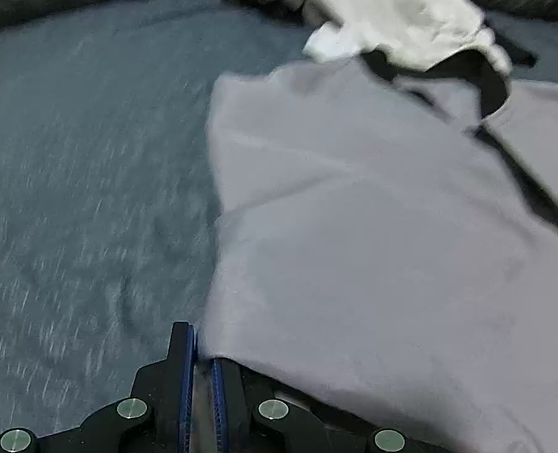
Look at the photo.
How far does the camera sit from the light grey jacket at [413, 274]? 18 cm
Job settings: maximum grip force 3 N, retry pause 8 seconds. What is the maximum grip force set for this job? The maximum grip force is 3 N.
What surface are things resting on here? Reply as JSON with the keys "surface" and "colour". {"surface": "patterned cloth", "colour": "dark blue-grey"}
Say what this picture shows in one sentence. A black gripper is pinching the edge of a light grey piece of fabric with black trim, which lies on a dark blue-grey patterned cloth.
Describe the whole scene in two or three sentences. A large light grey fabric item, which looks like a garment, is spread over a dark blue-grey cloth with a lighter repeating pattern. Black gripper fingers at the bottom of the view are at the fabric's edge. Some white and black material lies behind it at the top.
